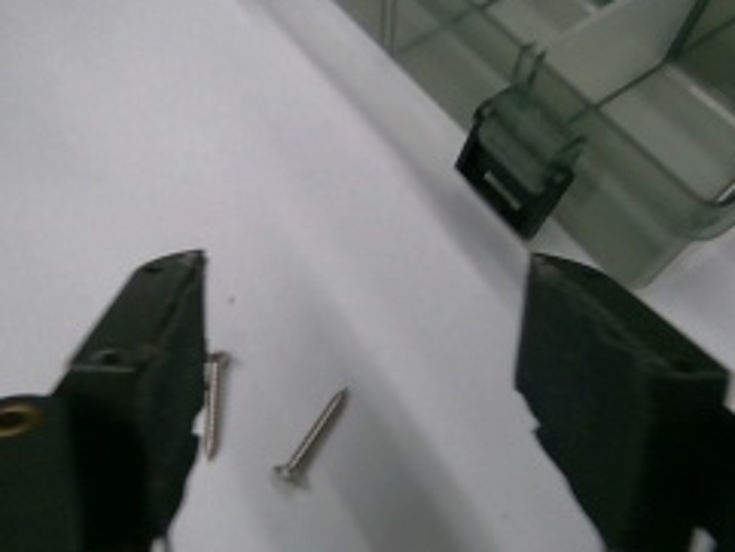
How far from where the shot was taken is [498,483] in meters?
0.148

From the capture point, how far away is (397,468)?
0.488ft

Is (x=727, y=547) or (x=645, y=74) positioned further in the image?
(x=645, y=74)

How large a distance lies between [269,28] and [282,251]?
7.9 cm

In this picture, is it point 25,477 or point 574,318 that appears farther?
point 574,318

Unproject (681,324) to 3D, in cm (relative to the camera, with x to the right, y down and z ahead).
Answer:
(7.3, 1.1, 16.4)

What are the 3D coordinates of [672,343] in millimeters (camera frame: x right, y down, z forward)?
(33, 7, 76)

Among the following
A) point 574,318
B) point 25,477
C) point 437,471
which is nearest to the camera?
point 25,477

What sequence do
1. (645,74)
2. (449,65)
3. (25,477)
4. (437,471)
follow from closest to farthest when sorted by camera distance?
(25,477), (437,471), (449,65), (645,74)

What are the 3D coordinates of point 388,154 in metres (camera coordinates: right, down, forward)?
(0.005, -0.034, 0.184)

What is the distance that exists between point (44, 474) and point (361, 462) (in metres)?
0.100

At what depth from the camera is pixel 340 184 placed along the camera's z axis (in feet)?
0.589

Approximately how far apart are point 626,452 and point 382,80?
0.144 metres

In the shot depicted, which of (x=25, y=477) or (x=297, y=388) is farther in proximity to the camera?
(x=297, y=388)

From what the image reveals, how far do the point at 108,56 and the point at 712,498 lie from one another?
195 mm

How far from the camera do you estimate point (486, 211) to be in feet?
0.578

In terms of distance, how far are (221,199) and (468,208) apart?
0.216ft

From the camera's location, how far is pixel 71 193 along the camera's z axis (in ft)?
0.584

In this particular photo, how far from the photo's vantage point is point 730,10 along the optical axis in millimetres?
173

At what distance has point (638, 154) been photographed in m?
0.132

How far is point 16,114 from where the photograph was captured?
7.46 inches

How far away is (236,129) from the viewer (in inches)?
7.37

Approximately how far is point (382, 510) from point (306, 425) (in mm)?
25
